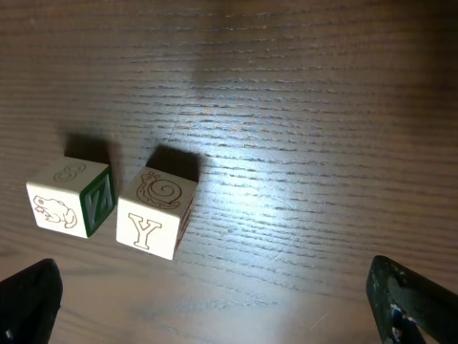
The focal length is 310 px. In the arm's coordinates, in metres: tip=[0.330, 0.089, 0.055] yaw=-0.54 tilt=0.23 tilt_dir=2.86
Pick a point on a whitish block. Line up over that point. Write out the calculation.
Whitish block: at (155, 202)
Where the gripper would land: (239, 179)
Gap right in the picture ≈ -0.035 m
Gap up in the picture ≈ -0.002 m
Picture right, in the arm's axes = (cos(yaw), sin(yaw)) = (cos(-0.54), sin(-0.54)) = (0.858, -0.514)
Picture up, in the arm's axes = (-sin(yaw), cos(yaw)) = (0.514, 0.858)
Move = gap right * picture right + gap up * picture up = -0.035 * (0.858, -0.514) + (-0.002) * (0.514, 0.858) = (-0.031, 0.016) m
New position = tip + move = (0.330, 0.089) + (-0.031, 0.016) = (0.299, 0.105) m
Distance to move = sqrt((-0.031)^2 + 0.016^2) = 0.035 m
Lined up to begin with (within 0.02 m)? 0.035 >= 0.02, so no
